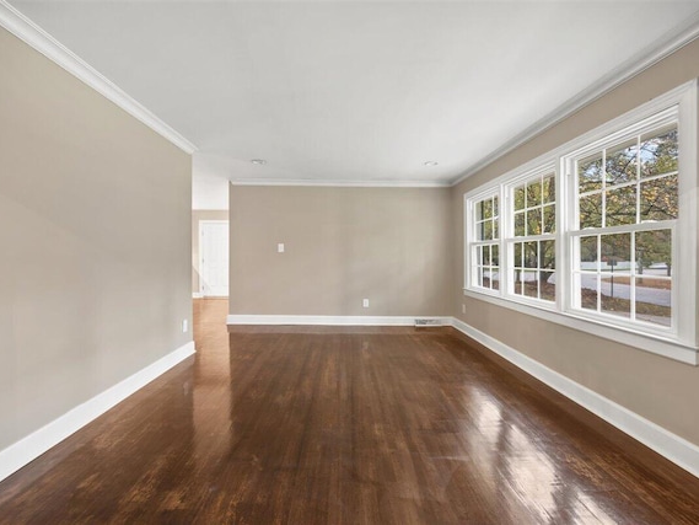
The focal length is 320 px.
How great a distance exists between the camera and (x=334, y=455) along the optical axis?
6.31ft

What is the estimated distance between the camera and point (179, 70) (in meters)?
2.21

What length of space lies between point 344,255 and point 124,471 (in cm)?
419

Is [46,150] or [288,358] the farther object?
[288,358]

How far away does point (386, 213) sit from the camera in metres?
5.62

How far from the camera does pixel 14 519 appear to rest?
55.8 inches

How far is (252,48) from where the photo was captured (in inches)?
77.6

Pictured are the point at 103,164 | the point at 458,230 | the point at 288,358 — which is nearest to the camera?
the point at 103,164

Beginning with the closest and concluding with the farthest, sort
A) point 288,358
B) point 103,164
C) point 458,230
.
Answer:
point 103,164
point 288,358
point 458,230

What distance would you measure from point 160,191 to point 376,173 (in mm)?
3046

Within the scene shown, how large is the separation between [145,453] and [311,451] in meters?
1.01

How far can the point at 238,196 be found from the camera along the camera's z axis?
18.0 ft

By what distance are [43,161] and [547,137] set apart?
3.95 meters

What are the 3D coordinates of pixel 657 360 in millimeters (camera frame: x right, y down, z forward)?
(1895, 604, 2053)

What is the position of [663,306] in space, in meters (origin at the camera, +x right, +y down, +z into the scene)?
(2.00, 0.28, 2.12)

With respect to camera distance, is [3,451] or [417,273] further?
[417,273]

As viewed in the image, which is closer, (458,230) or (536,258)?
(536,258)

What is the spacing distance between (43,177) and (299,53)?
5.75 ft

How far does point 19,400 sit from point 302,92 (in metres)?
2.67

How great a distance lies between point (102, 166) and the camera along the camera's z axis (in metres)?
2.44

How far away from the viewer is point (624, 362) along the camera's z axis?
2274 mm

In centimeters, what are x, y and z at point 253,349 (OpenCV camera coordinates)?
(-123, 111, 409)

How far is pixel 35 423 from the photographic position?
187cm
